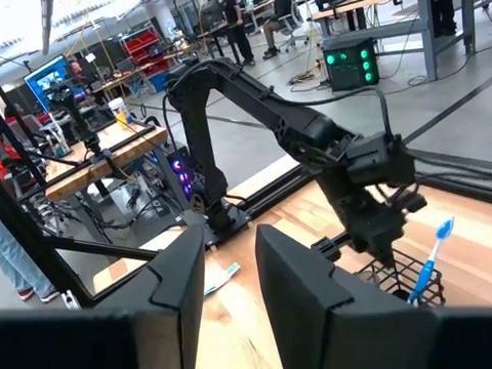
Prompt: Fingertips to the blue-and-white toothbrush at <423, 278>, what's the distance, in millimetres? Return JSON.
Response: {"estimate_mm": 397}

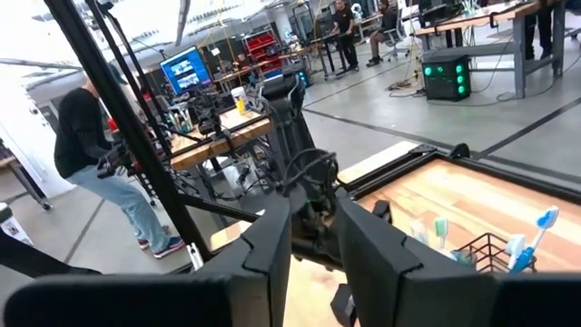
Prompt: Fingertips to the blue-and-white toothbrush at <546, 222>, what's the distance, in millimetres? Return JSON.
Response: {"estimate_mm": 422}

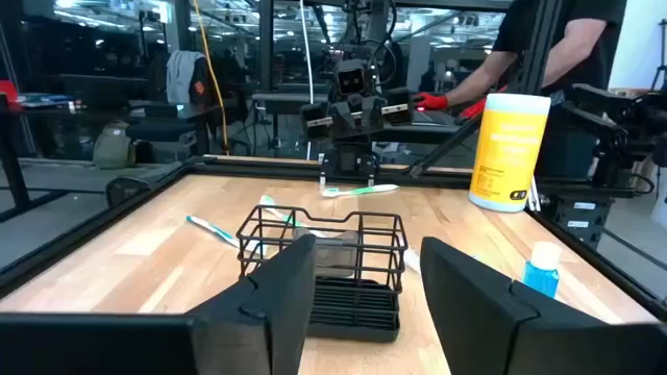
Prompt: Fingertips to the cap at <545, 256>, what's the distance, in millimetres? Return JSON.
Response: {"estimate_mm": 297}

